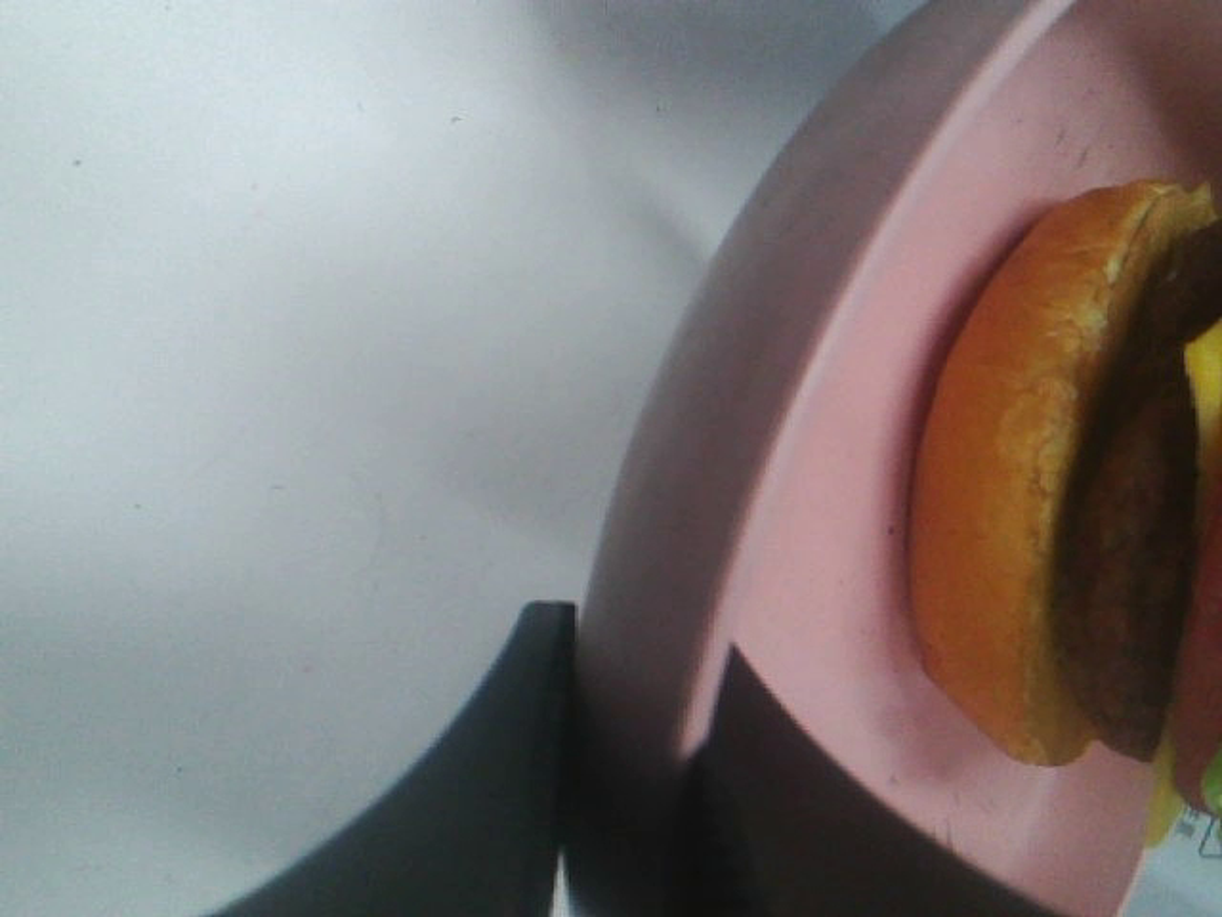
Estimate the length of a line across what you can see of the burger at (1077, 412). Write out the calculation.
Actual span: about 8.4 cm
Opposite edges: (1005, 751), (1127, 185)
Span in pixels = sqrt((1127 - 1005)^2 + (751 - 185)^2) = 579 px
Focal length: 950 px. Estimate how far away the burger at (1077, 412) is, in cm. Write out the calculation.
Distance = focal length * actual span / span in pixels = 950 * 8.4 / 579 = 13.8 cm
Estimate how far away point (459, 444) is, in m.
0.26
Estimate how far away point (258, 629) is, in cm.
23.8
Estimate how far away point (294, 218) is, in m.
0.22
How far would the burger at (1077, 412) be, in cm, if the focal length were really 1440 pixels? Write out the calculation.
Distance = focal length * actual span / span in pixels = 1440 * 8.4 / 579 = 20.9 cm
